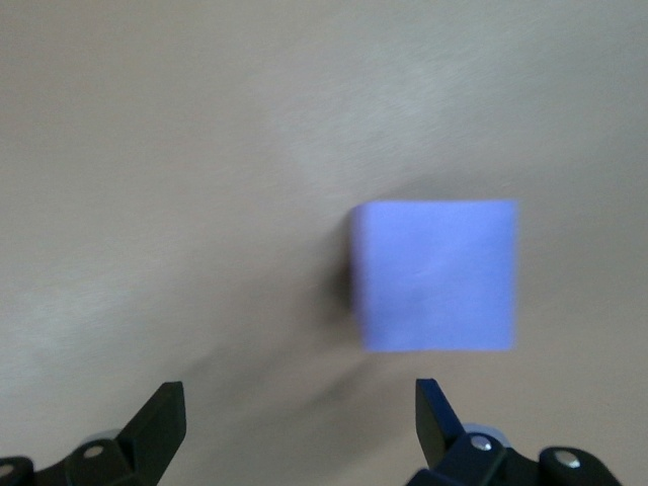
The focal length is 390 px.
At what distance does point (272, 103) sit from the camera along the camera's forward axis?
201 mm

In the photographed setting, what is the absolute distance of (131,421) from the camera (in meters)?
0.118

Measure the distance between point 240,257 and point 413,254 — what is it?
0.323 feet

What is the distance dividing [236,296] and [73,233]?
9.2cm

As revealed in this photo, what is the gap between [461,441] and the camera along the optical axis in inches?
4.17

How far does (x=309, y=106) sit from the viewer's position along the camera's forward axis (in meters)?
0.201

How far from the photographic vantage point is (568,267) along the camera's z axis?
0.210 metres

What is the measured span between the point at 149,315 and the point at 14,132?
11.7 centimetres

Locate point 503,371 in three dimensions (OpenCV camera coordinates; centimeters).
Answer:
(9.8, 7.0, 21.5)

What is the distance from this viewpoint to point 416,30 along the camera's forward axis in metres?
0.199

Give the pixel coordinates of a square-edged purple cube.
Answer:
(436,274)

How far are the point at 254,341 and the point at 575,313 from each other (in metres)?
0.176

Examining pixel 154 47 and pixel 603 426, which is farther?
pixel 603 426

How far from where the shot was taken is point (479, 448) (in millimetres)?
102

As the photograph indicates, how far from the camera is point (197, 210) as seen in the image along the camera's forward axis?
205 millimetres

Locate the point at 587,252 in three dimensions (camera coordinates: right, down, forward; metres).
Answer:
(0.141, 0.004, 0.210)
